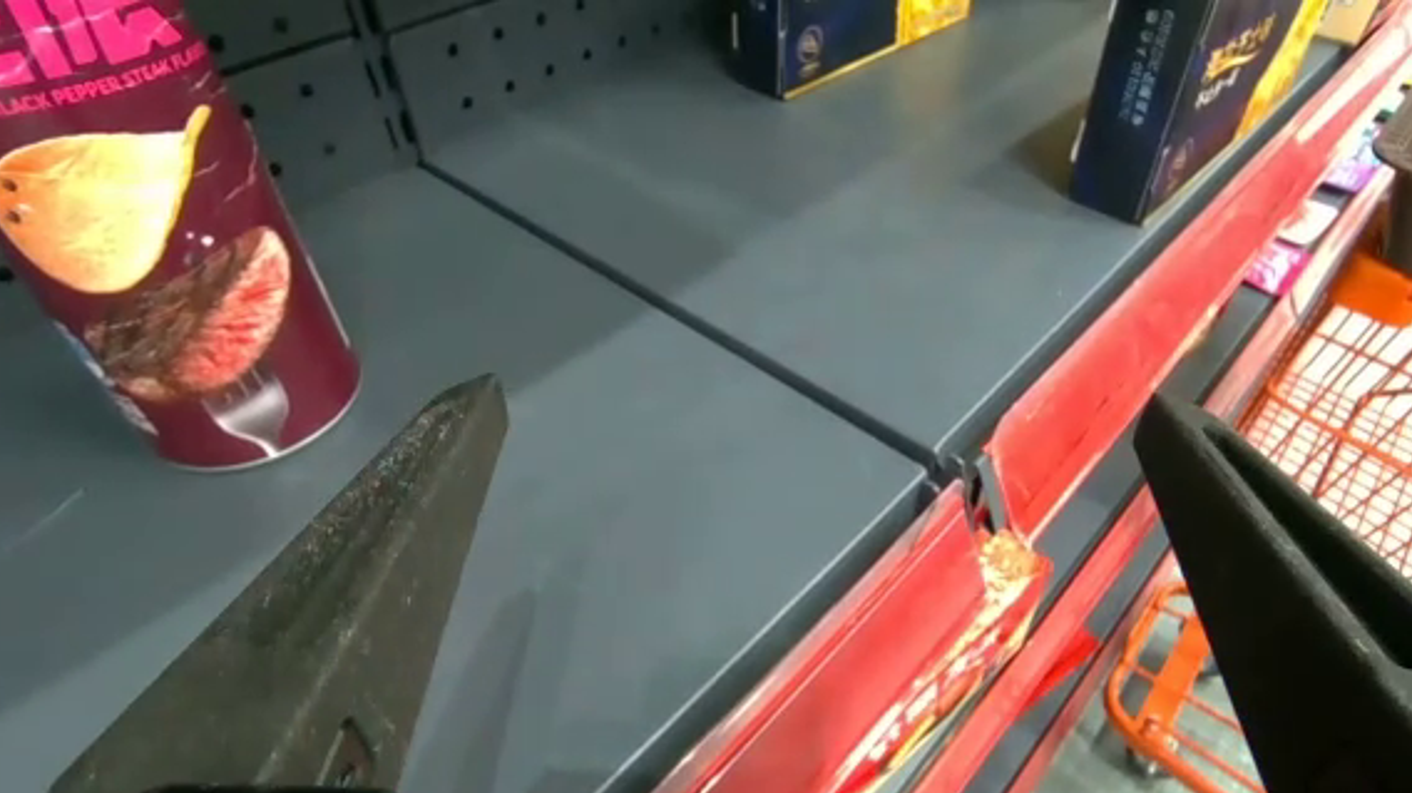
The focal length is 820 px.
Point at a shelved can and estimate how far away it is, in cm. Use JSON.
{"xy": [175, 249], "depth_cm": 20.2}
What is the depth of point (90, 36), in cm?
17.2
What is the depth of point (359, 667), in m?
0.08
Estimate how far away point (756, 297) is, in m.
0.30
